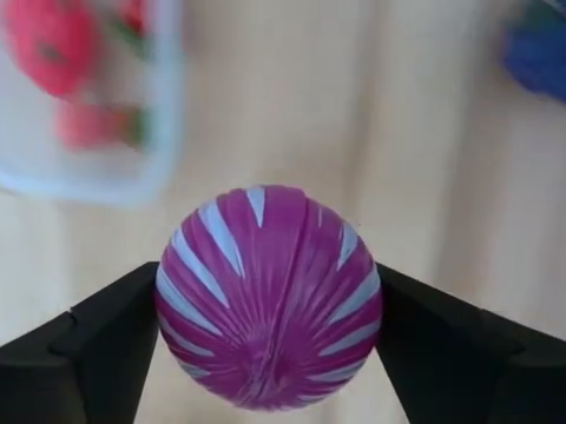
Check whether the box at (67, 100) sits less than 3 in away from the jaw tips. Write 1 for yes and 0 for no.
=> 0
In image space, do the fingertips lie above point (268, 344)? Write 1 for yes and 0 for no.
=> 1
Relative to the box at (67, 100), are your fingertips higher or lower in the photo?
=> lower
